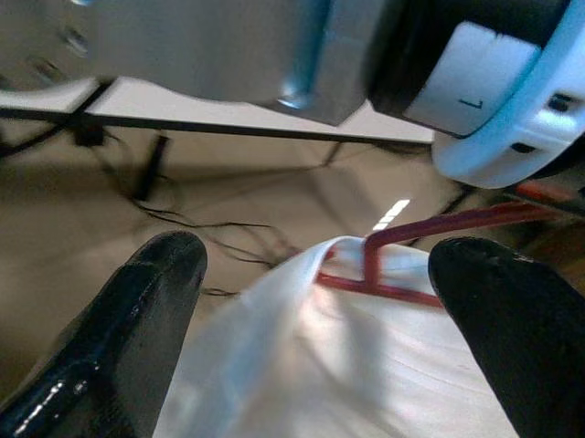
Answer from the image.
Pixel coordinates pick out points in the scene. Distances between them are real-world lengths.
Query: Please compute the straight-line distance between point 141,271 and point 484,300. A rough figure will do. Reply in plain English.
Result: The distance is about 7 centimeters.
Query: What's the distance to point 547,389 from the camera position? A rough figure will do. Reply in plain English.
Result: Somewhere near 6 centimeters.
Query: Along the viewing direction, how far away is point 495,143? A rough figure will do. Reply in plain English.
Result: About 9 centimeters from the camera.
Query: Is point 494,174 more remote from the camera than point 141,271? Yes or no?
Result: yes
